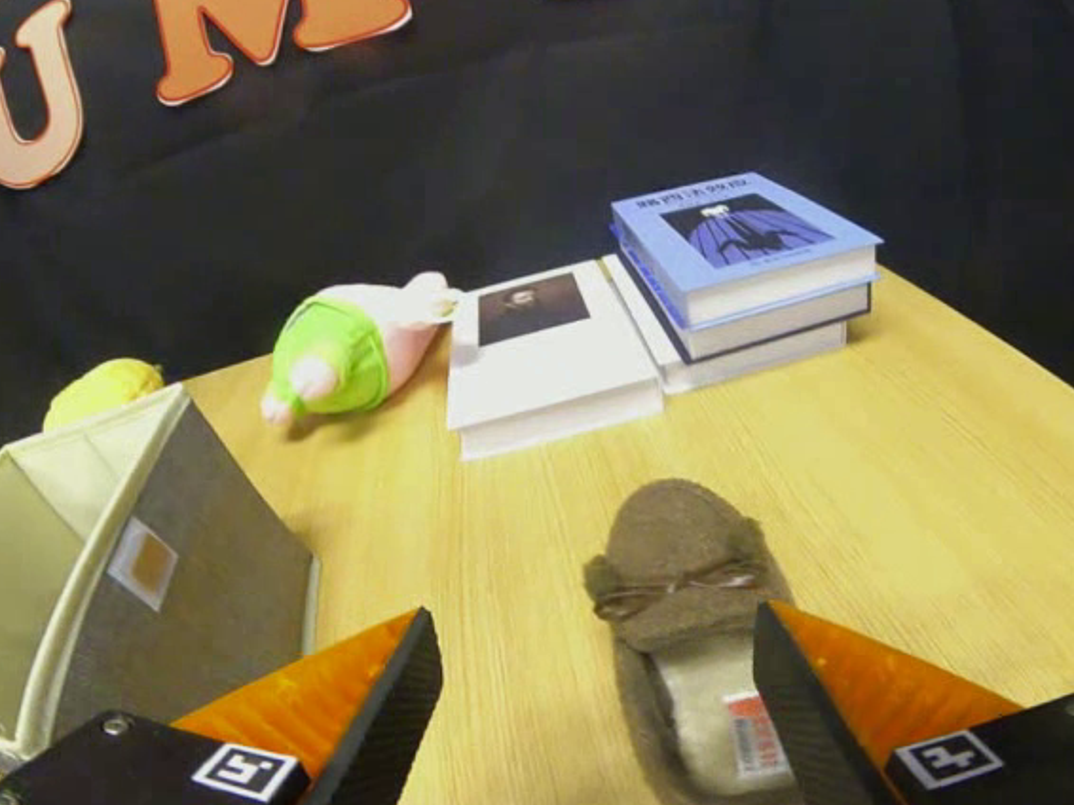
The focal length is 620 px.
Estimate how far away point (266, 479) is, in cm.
48.5
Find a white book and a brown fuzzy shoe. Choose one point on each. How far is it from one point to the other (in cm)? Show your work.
White book: pixel (555, 376), depth: about 48.2 cm
Brown fuzzy shoe: pixel (682, 576), depth: about 24.5 cm
Difference in the image plane: about 11.1 cm
Depth difference = 48.2 - 24.5 = 23.7 cm
Total distance = sqrt(difference in the image plane^2 + depth difference^2) = sqrt(11.1^2 + 23.7^2) = 26.2 cm
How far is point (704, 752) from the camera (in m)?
0.191
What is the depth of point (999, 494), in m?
0.312
